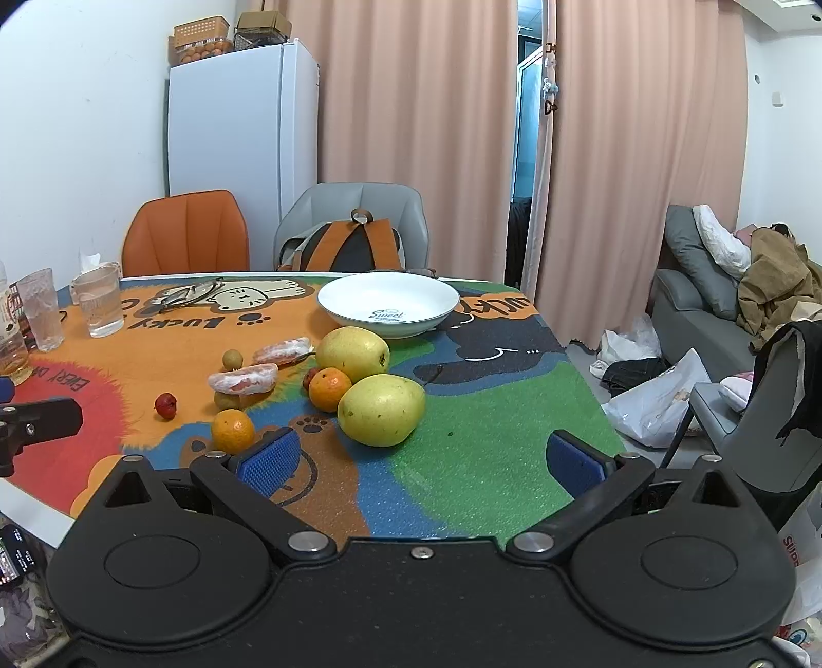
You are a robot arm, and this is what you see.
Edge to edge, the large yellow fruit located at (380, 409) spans 0.071 m.
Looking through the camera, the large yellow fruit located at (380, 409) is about 0.293 m away.
